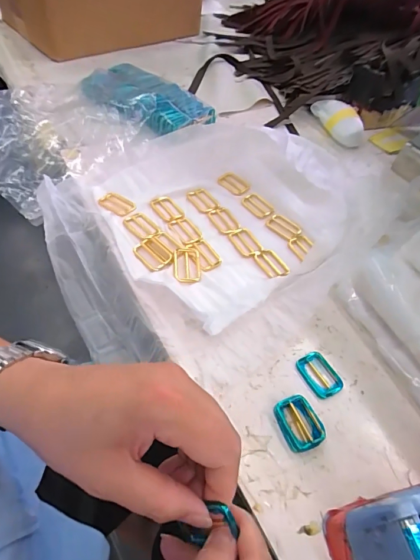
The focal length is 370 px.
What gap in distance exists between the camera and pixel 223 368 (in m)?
0.36

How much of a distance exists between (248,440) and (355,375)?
0.13 meters

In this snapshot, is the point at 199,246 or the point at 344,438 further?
the point at 199,246

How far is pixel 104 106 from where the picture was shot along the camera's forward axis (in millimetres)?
551

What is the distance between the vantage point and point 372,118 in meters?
0.67

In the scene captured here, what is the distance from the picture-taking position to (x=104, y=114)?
549 millimetres

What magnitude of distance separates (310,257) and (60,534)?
377mm

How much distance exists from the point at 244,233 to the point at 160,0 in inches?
31.57

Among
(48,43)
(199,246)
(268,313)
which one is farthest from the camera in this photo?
(48,43)

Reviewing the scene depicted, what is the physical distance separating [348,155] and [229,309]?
1.320ft

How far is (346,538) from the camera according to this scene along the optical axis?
26.0cm

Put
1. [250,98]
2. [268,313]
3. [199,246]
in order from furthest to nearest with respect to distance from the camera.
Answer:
[250,98] → [199,246] → [268,313]

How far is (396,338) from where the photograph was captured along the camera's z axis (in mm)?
377

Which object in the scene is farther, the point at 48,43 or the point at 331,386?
the point at 48,43

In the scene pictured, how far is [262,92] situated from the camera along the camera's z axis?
0.72m

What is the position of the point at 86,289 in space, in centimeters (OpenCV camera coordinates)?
(-14.4, 1.1, 43.7)

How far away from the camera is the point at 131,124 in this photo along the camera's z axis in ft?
1.92

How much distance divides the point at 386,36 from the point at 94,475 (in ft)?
3.07

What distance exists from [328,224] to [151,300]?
0.24 m

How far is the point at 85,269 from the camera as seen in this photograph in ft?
1.43

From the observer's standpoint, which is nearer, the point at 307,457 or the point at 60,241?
the point at 307,457

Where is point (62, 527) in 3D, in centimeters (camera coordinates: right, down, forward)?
(-13.1, 21.9, 33.2)

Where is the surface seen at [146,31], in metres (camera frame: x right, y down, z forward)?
(-0.180, -0.706, 1.063)
